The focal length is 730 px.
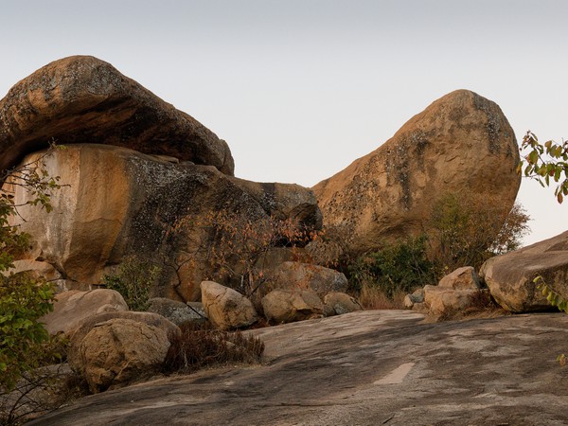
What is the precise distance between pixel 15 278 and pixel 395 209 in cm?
1626

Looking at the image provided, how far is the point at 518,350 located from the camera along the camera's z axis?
7788 millimetres

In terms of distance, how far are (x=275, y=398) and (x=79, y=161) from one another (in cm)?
1212

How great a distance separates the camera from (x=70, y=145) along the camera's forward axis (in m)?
17.9

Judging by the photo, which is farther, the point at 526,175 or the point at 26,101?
the point at 26,101

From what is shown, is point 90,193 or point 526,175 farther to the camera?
point 90,193

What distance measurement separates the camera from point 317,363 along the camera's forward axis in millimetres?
8810

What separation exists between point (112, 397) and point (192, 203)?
11262mm

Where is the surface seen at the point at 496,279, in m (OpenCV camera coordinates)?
(3.04, 0.95, 10.37)

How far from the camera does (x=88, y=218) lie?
17.6 metres

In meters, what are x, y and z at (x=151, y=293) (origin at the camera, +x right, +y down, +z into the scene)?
(-3.25, 1.99, 17.89)

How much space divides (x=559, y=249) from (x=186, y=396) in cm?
685

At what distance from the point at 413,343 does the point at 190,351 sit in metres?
2.85

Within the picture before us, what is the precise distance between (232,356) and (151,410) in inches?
117

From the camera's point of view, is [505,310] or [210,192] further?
[210,192]

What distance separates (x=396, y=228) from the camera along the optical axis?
22716 mm

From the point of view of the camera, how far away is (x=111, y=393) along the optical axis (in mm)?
8323

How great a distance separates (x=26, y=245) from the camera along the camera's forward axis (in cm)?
818

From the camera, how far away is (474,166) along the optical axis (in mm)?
22298

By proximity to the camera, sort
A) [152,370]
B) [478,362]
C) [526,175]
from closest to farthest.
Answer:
[526,175]
[478,362]
[152,370]

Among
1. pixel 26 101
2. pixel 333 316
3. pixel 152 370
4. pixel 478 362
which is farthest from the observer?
pixel 26 101

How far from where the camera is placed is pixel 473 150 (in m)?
22.4

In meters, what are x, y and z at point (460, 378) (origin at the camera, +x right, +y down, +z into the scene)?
(1.69, 1.58, 6.96)
